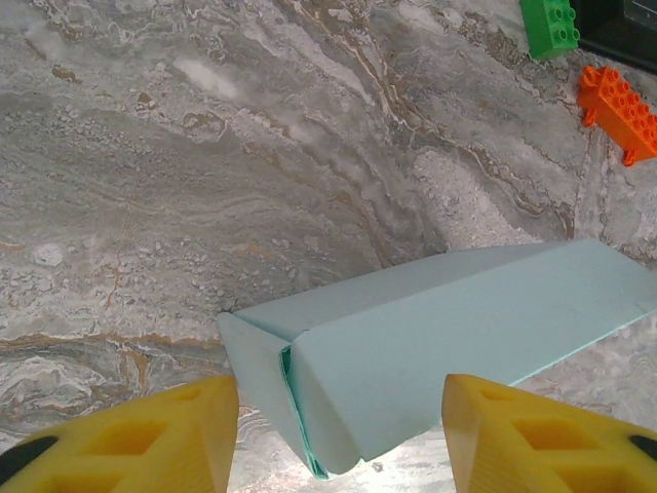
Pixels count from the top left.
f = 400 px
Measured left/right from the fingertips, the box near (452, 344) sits thirty-five millimetres to the right.
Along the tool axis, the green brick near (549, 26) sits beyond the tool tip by two hundred eighty-two millimetres.
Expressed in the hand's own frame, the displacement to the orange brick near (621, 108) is two hundred forty-three millimetres to the right, thirty-two millimetres up and two hundred ninety-five millimetres forward.
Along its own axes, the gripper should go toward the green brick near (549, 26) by one hundred sixty-one millimetres to the right and ninety-three millimetres up.
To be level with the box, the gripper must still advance thirty millimetres.
